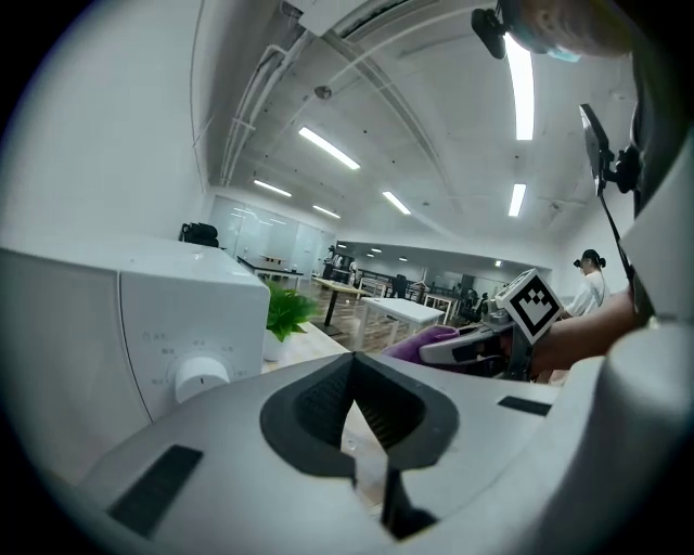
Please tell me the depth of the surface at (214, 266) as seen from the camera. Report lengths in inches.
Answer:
Approximately 5 in.
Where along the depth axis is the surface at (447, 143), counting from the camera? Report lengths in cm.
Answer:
Approximately 205 cm.
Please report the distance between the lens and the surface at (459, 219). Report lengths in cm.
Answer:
Approximately 400 cm.
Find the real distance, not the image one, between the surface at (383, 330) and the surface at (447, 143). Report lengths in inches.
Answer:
Approximately 139 in.
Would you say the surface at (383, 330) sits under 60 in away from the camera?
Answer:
Nope.
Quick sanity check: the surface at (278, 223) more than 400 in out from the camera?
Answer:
Nope.
